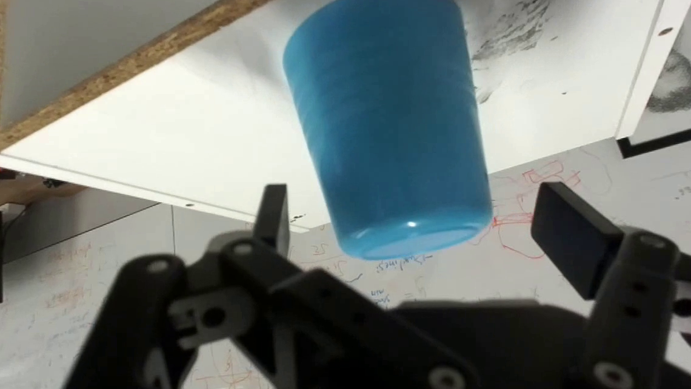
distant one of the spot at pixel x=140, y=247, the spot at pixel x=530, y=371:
The spot at pixel x=140, y=247.
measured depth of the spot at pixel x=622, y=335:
78 mm.
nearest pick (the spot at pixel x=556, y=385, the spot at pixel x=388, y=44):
The spot at pixel x=556, y=385.
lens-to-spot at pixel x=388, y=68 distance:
152 mm.
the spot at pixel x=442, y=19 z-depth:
163 mm.
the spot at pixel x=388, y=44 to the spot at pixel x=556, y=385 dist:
116 mm.
